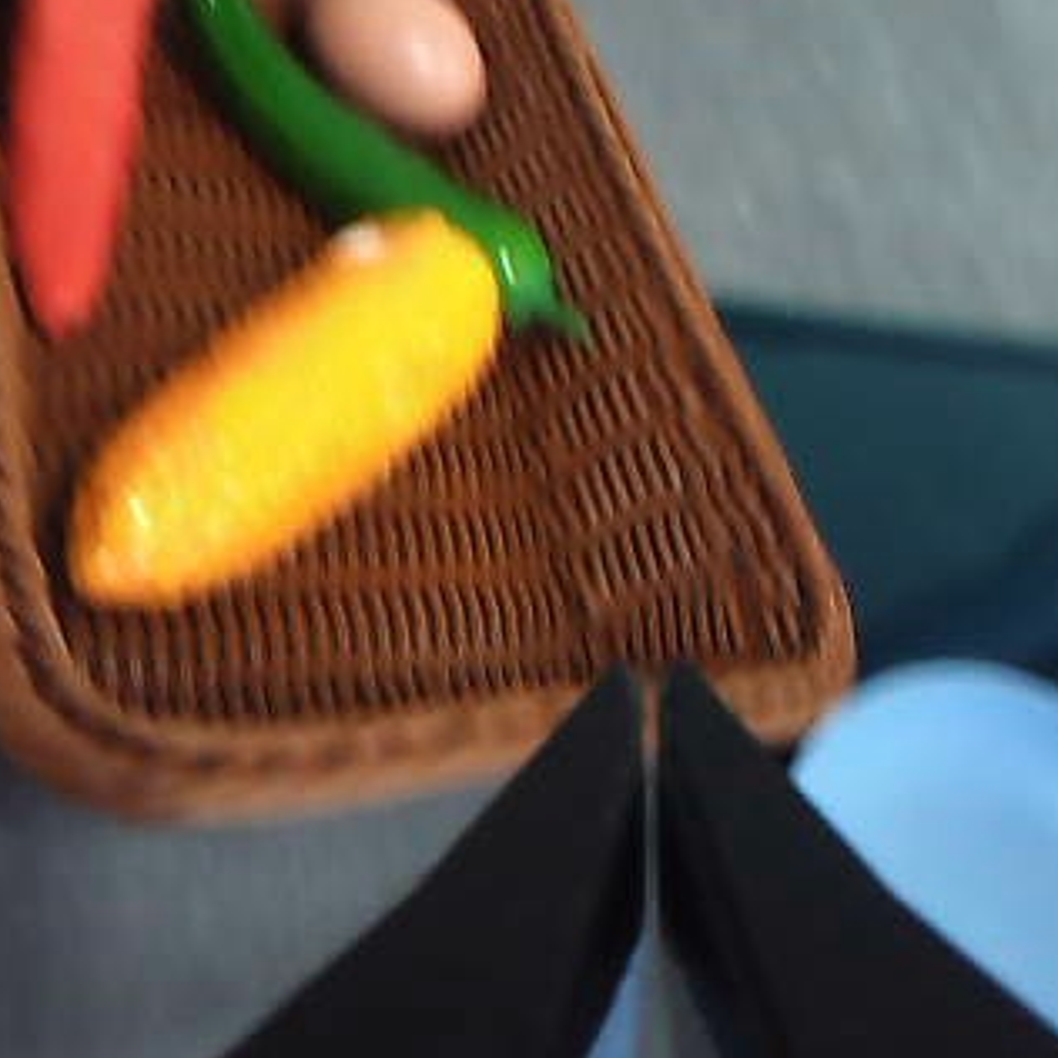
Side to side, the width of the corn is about 4.7 cm.
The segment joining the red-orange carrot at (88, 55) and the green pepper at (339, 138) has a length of 7.1 cm.
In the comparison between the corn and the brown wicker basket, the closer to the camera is the corn.
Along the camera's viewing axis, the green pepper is 41.5 cm out.
